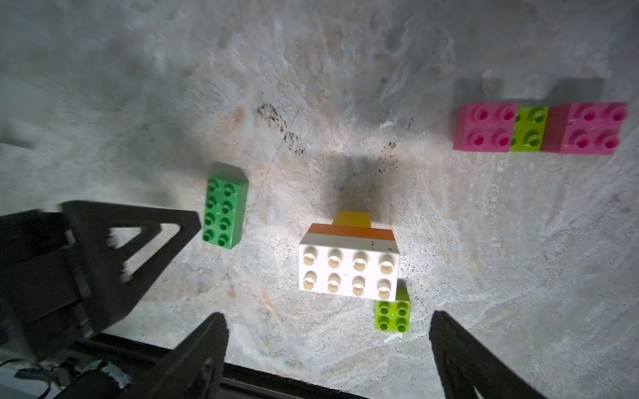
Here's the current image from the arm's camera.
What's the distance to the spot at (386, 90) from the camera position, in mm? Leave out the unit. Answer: 191
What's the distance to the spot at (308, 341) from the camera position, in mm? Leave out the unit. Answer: 259
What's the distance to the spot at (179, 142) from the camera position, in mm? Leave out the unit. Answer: 229
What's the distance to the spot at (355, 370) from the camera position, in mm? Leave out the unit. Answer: 258
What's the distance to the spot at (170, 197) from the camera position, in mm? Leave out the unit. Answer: 245
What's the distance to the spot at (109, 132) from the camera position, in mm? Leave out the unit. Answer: 239
